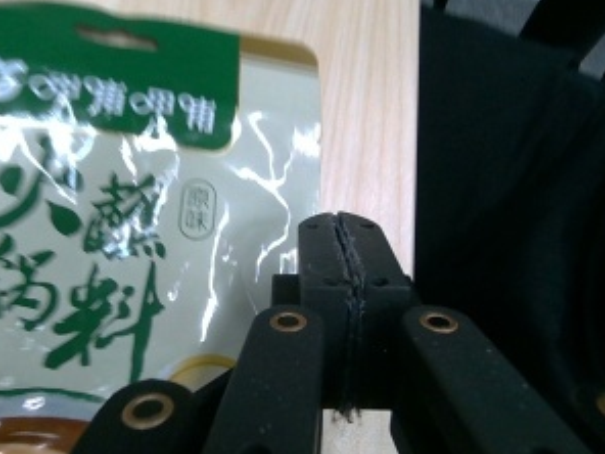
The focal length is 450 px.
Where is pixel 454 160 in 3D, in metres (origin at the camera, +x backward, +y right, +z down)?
(-0.248, 0.085, -0.037)

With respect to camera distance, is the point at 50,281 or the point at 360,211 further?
the point at 360,211

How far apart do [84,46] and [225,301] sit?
8.5 cm

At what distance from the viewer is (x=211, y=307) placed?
11.1 centimetres

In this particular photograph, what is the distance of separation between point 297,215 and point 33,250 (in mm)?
68

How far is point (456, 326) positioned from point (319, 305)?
2.3cm

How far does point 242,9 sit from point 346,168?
6.9 centimetres

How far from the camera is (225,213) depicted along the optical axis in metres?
0.122

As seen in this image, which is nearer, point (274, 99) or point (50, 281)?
point (50, 281)

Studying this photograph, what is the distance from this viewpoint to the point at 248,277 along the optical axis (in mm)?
118

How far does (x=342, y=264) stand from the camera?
0.281ft

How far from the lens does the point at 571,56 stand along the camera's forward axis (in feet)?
0.949

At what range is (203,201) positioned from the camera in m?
0.120

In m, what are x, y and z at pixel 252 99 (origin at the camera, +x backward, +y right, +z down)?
(-0.137, -0.016, -0.040)

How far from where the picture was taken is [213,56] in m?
0.139

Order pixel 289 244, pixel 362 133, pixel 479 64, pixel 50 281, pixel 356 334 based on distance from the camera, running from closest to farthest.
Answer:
pixel 356 334 → pixel 50 281 → pixel 289 244 → pixel 362 133 → pixel 479 64

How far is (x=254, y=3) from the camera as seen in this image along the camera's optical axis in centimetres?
15.7

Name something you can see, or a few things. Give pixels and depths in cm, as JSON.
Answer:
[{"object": "pouch", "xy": [68, 201], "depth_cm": 11.0}]
